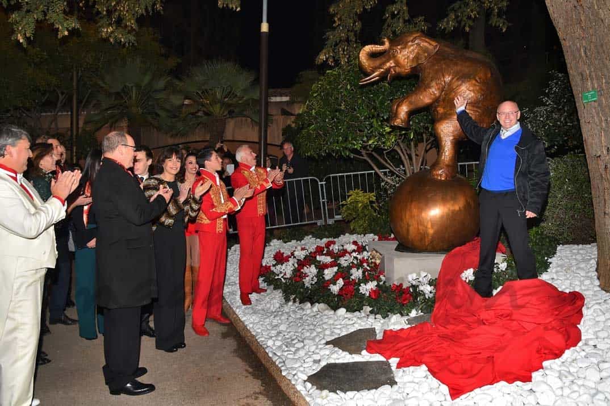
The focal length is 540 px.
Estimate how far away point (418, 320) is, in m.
5.41
